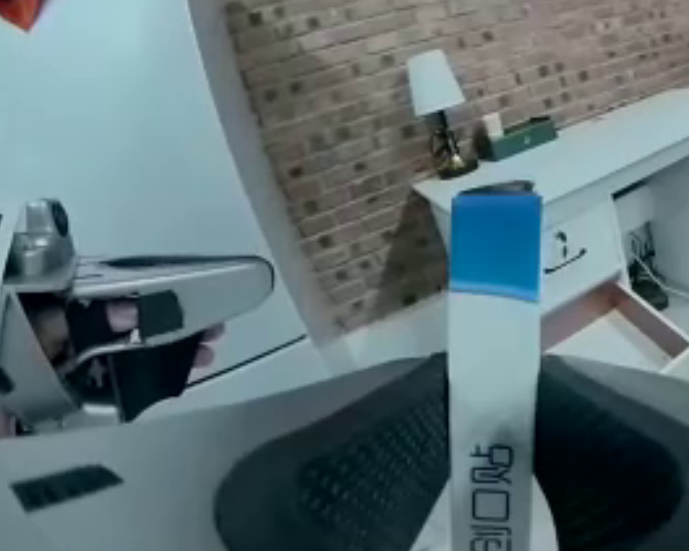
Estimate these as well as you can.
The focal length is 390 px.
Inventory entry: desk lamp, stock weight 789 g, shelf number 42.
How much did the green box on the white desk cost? Can't tell from the photo.
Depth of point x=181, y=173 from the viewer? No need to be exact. In this image, the depth of point x=181, y=173 is roughly 638 millimetres.
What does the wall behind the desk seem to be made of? Brick, or a brick-look covering.
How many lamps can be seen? One.
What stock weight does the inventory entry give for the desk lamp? The entry gives a stock weight of 789 g.
